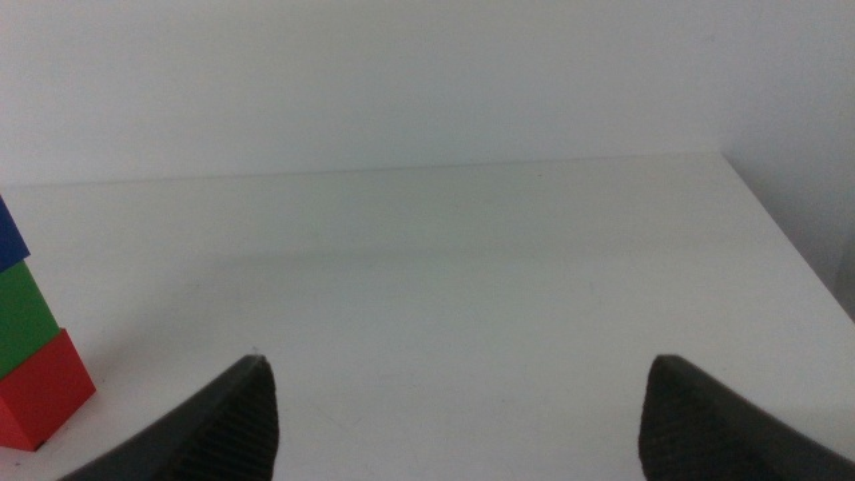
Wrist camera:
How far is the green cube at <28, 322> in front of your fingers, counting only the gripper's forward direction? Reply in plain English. 20.3 cm more.
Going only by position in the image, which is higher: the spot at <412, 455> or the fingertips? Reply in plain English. The fingertips are higher in the image.
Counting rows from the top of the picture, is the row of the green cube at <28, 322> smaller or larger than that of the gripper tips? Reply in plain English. The row number is smaller for the green cube at <28, 322>.
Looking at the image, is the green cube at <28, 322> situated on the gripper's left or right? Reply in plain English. Easy: left.
